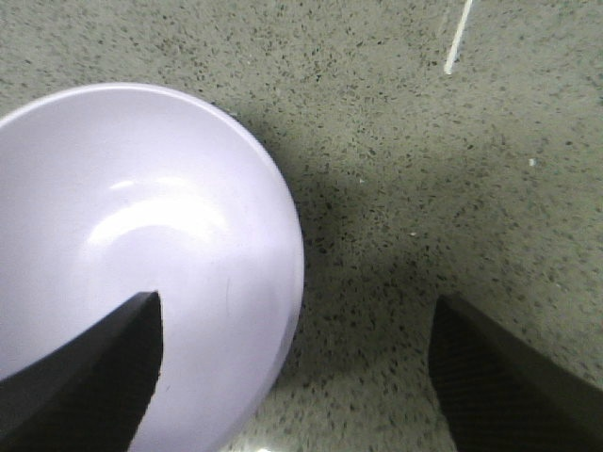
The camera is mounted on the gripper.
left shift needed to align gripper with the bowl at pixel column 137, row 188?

yep

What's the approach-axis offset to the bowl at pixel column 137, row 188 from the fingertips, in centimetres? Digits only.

8.8

